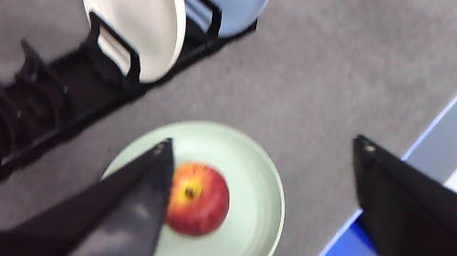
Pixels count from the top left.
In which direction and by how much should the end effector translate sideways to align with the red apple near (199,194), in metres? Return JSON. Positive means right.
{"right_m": -0.064}
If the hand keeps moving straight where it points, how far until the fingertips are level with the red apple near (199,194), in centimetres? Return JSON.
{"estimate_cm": 22.7}
